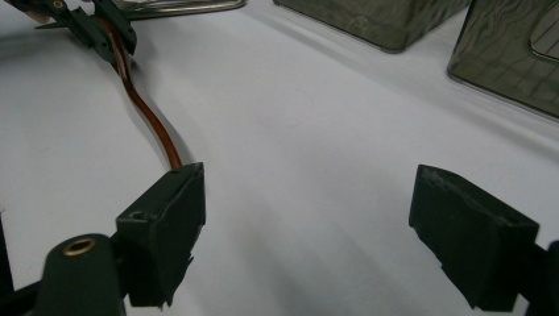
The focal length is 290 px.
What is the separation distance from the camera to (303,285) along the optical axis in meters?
0.118

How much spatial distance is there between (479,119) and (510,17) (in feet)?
0.172

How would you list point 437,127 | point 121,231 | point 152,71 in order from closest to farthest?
point 121,231, point 437,127, point 152,71

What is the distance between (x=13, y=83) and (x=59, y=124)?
3.73 inches

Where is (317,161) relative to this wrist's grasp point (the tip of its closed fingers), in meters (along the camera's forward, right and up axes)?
(0.044, 0.012, 0.005)

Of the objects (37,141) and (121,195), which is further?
(37,141)

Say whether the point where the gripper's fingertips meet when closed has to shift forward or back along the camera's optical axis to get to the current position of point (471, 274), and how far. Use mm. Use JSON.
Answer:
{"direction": "back", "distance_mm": 44}

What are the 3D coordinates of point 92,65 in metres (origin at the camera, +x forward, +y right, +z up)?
(0.255, -0.167, 0.083)

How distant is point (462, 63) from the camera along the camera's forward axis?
0.582 ft

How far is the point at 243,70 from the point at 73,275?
191 millimetres

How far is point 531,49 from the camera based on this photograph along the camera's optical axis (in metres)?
0.146

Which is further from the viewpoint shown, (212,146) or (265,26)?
(265,26)

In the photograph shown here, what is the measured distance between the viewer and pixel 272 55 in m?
0.226

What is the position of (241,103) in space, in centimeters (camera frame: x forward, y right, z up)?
(19.6, -2.5, 3.7)

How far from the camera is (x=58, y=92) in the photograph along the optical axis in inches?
9.22

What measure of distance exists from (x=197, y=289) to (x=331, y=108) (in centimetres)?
12.5

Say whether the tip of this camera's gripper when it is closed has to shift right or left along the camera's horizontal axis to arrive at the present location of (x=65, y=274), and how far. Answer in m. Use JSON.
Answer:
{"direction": "left", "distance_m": 0.046}

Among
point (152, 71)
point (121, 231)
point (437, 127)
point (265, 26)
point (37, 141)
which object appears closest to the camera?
point (121, 231)

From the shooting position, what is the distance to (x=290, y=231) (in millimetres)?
134

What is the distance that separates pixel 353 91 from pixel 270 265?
4.81 inches

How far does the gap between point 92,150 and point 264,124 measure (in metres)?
0.114

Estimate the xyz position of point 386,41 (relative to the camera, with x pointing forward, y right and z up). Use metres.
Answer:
(0.207, 0.078, 0.085)

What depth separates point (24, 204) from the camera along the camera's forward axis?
0.541 feet

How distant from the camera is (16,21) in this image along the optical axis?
0.337 meters

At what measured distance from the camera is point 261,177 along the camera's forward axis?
15.5 cm

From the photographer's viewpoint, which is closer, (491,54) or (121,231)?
(121,231)

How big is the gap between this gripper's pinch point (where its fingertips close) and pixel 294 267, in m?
0.042
